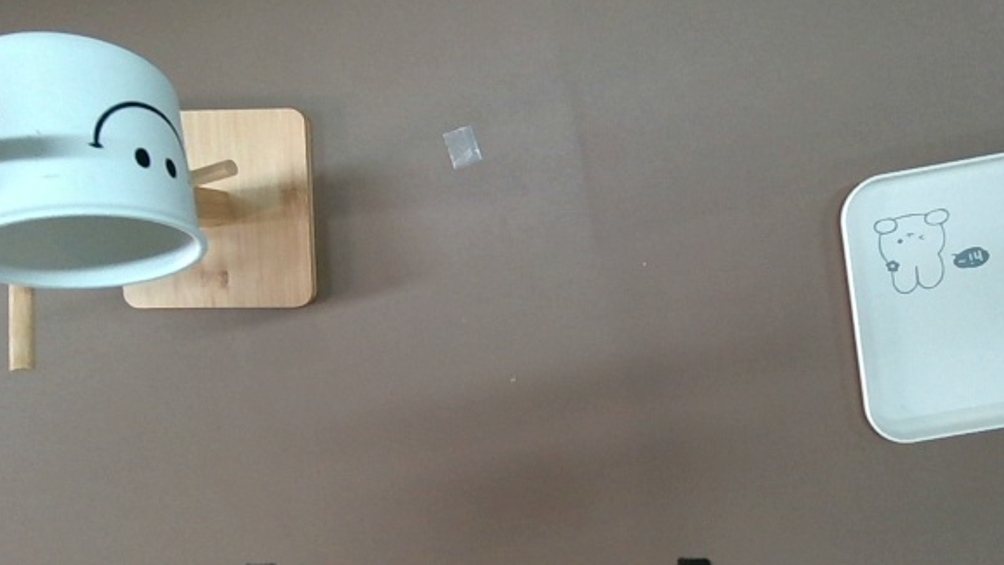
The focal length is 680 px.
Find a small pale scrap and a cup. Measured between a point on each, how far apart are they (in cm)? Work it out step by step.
Small pale scrap: at (462, 148), depth ~ 54.3 cm
Cup: at (77, 159), depth ~ 26.8 cm
Offset across the image ~ 15.0 cm
Depth offset = 54.3 - 26.8 = 27.5 cm
Total distance = sqrt(offset across the image**2 + depth offset**2) = sqrt(15.0**2 + 27.5**2) = 31.3 cm
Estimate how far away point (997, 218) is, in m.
0.533
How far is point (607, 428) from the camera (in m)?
0.563
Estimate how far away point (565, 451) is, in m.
0.567
